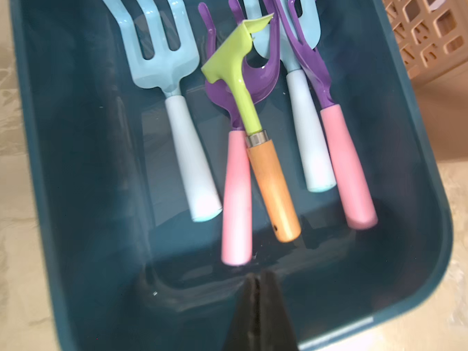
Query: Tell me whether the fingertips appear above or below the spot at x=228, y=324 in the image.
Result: above
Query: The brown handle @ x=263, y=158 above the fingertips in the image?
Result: yes
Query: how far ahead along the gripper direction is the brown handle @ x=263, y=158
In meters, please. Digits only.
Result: 0.093
